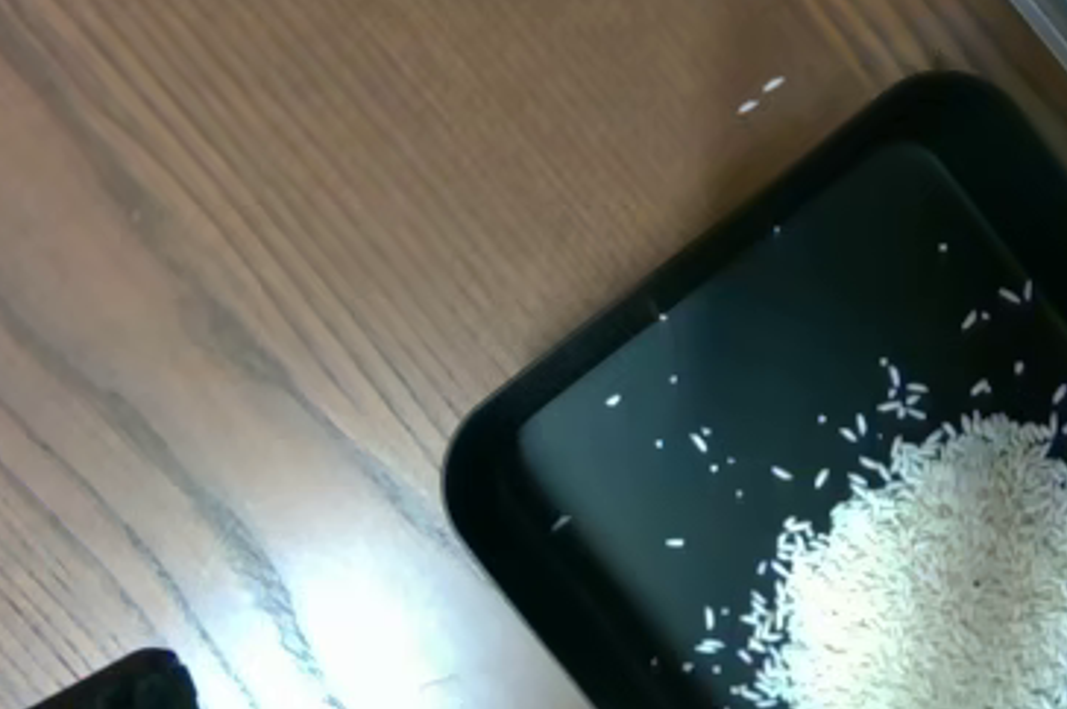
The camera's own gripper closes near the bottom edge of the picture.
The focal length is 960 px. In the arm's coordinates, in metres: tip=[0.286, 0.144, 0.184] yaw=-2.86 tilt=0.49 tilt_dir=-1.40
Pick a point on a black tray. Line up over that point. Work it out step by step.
Black tray: pixel (924, 215)
Where the gripper would land: (601, 494)
Gap right in the image ≈ 0.097 m
Gap up in the image ≈ 0.086 m
Image right, in the arm's axes = (cos(yaw), sin(yaw)) = (cos(-2.86), sin(-2.86)) = (-0.961, -0.278)
Image up, in the arm's axes = (-sin(yaw), cos(yaw)) = (0.278, -0.961)
Move = gap right × image right + gap up × image up = 0.097 × (-0.961, -0.278) + 0.086 × (0.278, -0.961) = (-0.069, -0.110) m
Goal = tip + move = (0.286, 0.144) + (-0.069, -0.110) = (0.217, 0.034) m
Length of the move = √((-0.069)² + (-0.110)²) = 0.130 m
Lined up before moving (within 0.02 m)? 0.130 ≥ 0.02, so no
